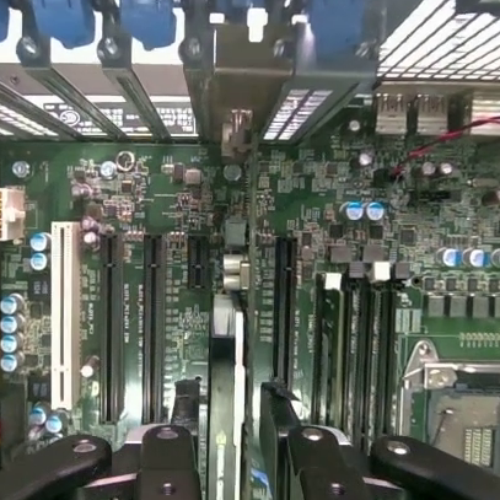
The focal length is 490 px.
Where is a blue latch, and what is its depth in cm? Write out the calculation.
Pixel: (149, 0)
Opposite edges: (120, 7), (172, 6)
Span in the image = sqrt((172 - 120)**2 + (7 - 6)**2) = 52 px
Actual span ~ 1.1 cm
Distance = focal length * actual span / span in the image = 490 * 1.1 / 52 = 10.4 cm
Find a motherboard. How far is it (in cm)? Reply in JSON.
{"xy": [406, 192], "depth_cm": 22.4}
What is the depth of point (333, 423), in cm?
22.9
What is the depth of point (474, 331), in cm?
22.7
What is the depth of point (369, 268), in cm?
21.7
